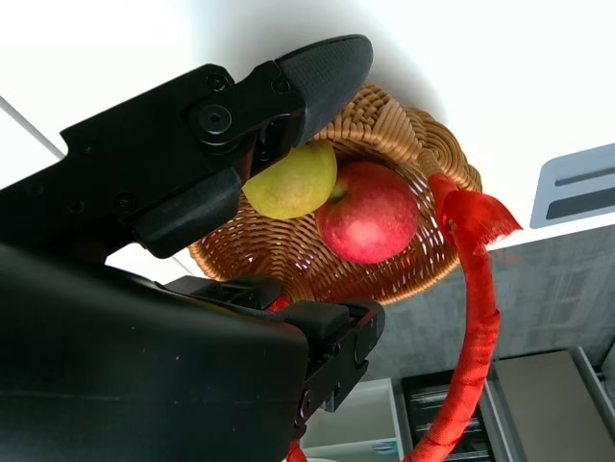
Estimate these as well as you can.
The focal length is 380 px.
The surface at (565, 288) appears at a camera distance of 67.8 inches.
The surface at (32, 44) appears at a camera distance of 8.7 inches.
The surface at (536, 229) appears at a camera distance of 15.1 inches.
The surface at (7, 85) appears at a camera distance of 9.4 inches.
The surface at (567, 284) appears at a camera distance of 66.5 inches.
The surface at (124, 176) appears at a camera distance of 2.9 inches.
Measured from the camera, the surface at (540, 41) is 9.6 inches away.
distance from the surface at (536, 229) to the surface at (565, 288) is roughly 65.2 inches
